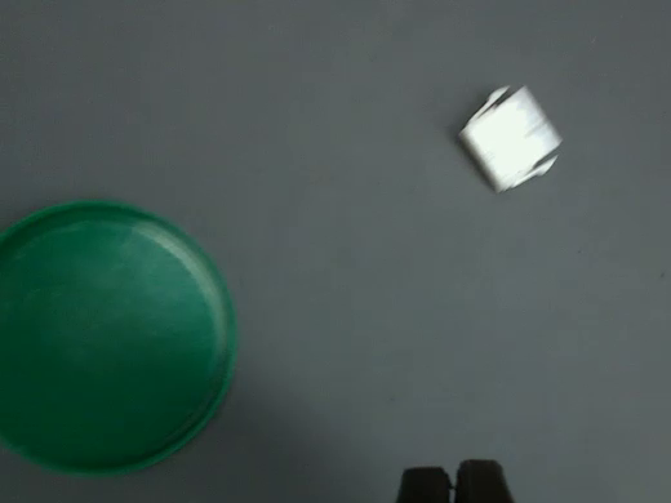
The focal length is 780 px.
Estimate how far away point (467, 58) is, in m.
0.272
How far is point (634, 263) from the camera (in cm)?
28.2
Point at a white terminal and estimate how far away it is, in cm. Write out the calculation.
Position in the image: (509, 137)
Edge pixels: (485, 102), (534, 177)
Span in pixels = sqrt((534 - 485)^2 + (177 - 102)^2) = 90 px
Real span: about 3.0 cm
Depth = focal length * real span / span in pixels = 780 * 3.0 / 90 = 26.0 cm
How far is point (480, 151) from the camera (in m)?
0.265
